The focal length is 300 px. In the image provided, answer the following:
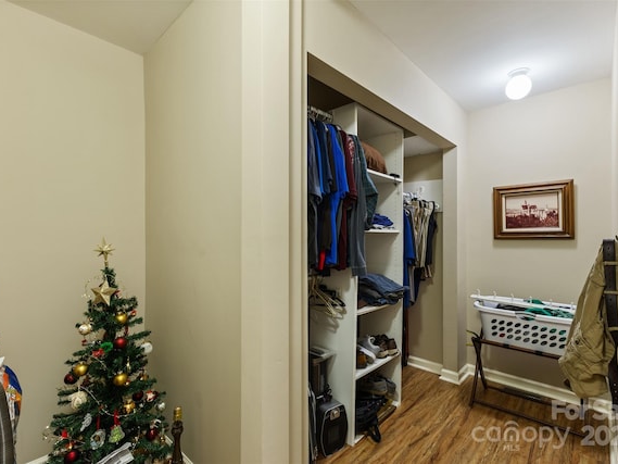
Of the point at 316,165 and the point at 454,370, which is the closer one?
the point at 316,165

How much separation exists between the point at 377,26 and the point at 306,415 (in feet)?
6.75

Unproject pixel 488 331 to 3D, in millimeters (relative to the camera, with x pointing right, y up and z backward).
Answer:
(1348, -751, -2205)

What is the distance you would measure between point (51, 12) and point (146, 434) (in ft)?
7.02

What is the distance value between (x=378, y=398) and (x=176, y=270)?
1.64 metres

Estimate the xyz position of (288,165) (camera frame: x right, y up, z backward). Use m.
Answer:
(-0.08, 0.26, -1.17)

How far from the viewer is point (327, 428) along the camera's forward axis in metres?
1.72

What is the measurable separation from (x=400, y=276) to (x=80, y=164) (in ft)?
7.18

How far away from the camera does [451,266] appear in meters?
2.64

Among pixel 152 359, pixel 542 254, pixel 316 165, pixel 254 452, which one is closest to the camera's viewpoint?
pixel 254 452

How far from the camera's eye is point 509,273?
2549 millimetres

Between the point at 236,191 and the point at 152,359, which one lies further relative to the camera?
the point at 152,359

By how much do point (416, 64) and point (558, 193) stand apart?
1528mm

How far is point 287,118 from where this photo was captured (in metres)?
1.17

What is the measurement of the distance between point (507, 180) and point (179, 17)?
8.85ft

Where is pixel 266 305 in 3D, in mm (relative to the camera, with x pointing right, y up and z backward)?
(-153, -269, -1088)

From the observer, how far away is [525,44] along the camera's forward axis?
1826mm

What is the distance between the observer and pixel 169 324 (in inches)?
65.2

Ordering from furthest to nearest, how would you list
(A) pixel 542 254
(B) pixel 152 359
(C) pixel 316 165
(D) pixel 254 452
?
1. (A) pixel 542 254
2. (B) pixel 152 359
3. (C) pixel 316 165
4. (D) pixel 254 452

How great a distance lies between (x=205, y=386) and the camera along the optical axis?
1.38 metres

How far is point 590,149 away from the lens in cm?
221

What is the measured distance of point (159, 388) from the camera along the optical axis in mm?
1772
